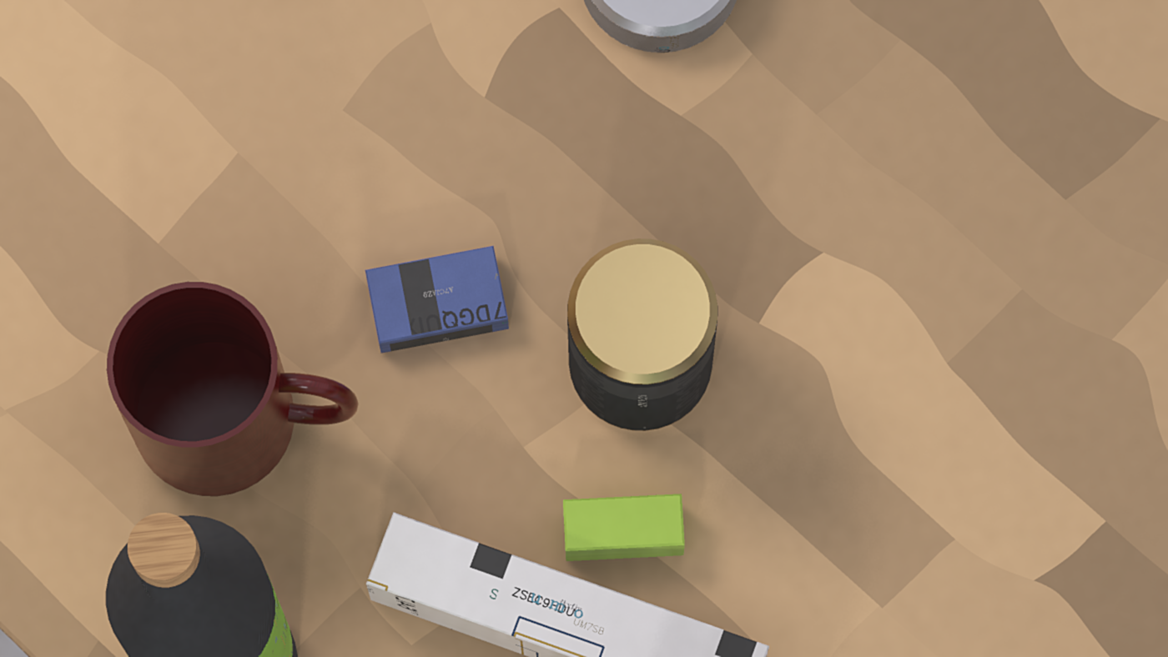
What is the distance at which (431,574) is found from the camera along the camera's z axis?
6.708 ft

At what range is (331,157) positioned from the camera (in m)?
2.146

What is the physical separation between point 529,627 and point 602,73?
0.309 metres

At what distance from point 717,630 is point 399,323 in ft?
0.757

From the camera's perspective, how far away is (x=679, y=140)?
7.048ft

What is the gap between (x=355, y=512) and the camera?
209.9cm

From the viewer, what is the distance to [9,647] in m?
2.819

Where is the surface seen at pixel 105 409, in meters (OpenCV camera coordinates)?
(-0.246, 0.042, 2.113)

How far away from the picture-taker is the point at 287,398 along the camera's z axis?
2.066 metres

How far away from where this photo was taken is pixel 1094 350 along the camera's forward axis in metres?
2.119

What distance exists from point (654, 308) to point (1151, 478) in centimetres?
28.5

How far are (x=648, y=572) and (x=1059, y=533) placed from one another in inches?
8.29

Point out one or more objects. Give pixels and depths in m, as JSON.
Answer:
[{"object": "mug", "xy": [208, 388], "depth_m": 2.112}, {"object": "bottle", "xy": [193, 593], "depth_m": 1.831}]

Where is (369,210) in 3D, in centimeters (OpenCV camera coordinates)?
(-11.2, -6.2, 213.9)

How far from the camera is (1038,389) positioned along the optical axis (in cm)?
211.4
